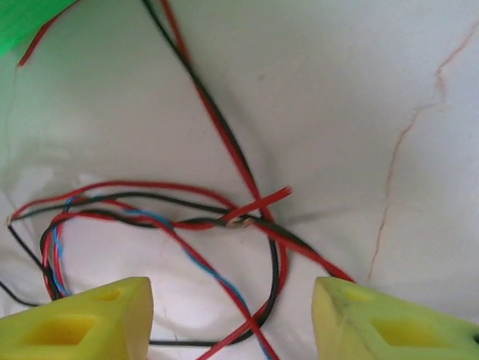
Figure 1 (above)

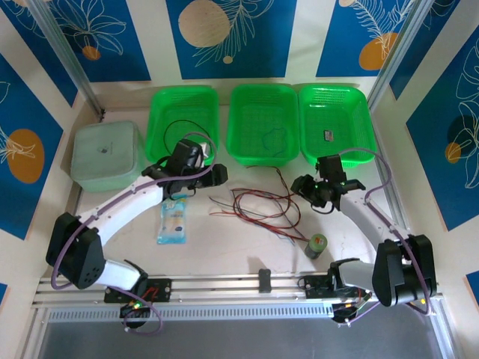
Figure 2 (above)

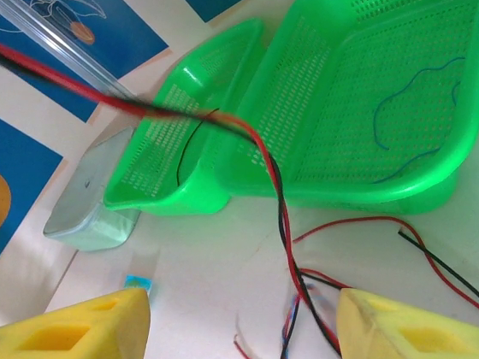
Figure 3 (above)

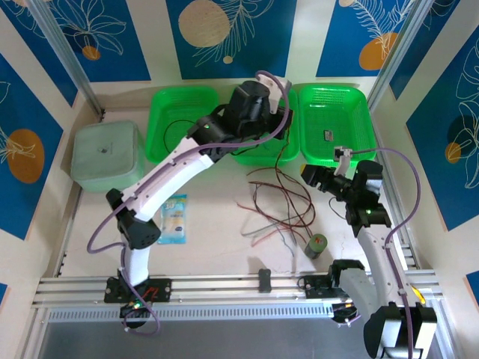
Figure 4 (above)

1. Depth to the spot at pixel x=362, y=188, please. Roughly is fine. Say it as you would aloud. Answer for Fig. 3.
twenty-five centimetres
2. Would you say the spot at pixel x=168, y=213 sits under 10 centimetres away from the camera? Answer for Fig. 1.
no
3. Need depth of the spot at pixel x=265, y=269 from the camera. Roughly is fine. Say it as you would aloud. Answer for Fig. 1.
eighteen centimetres
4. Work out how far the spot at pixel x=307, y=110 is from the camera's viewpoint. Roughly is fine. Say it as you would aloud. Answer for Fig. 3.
forty-eight centimetres
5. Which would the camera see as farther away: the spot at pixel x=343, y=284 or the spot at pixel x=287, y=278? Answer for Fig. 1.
the spot at pixel x=287, y=278
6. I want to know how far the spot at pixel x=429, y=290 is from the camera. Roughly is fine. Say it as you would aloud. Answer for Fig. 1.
fifteen centimetres
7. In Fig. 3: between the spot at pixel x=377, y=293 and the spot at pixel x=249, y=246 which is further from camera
the spot at pixel x=249, y=246
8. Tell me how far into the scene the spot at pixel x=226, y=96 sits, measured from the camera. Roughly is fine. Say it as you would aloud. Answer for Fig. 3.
forty-seven centimetres
